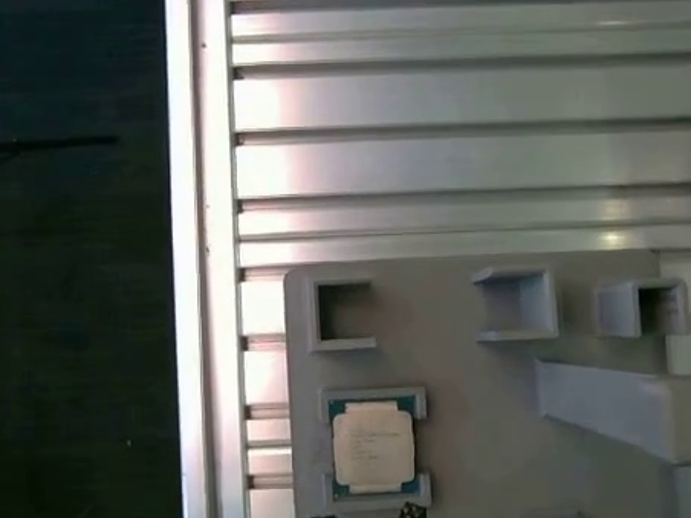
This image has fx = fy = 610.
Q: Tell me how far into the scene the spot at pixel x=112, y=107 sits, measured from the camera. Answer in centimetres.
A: ~121.2 cm
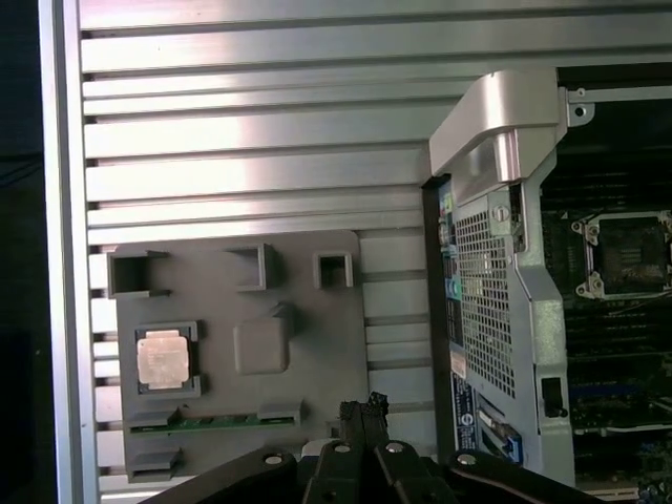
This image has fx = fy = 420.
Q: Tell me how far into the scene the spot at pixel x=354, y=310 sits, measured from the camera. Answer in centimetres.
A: ~37.1 cm
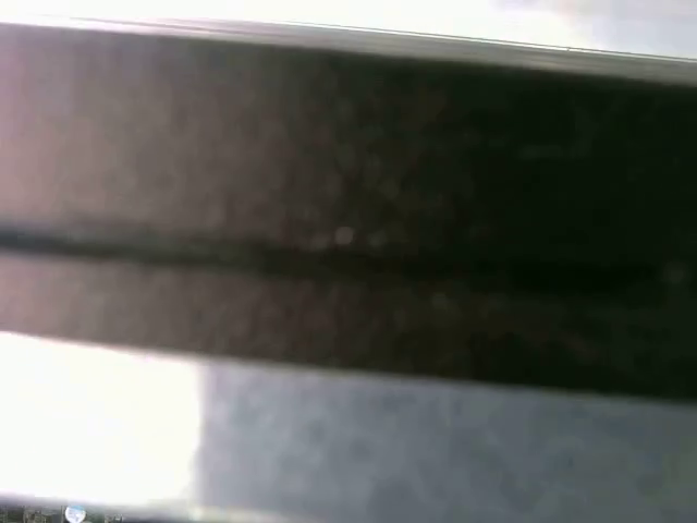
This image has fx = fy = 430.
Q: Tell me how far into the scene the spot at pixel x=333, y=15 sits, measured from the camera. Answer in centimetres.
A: ~18.7 cm
